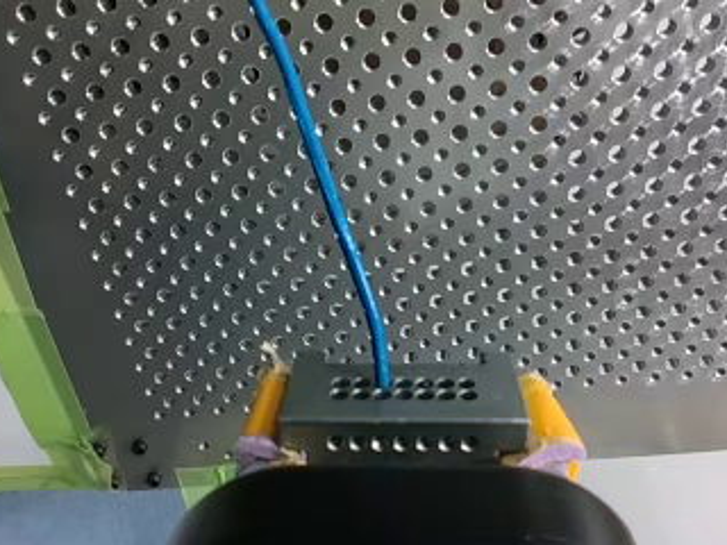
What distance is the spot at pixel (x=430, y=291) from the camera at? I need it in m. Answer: About 0.400 meters.
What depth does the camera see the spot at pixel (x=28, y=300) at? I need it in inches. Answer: Approximately 16.5 inches.
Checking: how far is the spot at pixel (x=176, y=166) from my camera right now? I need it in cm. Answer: Around 37.1 centimeters.
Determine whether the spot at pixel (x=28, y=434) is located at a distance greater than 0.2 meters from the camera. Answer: yep
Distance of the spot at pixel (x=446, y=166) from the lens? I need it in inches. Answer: Looks like 14.2 inches.
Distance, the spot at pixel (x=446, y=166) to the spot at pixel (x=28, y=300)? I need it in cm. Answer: Close to 26.1 centimeters.
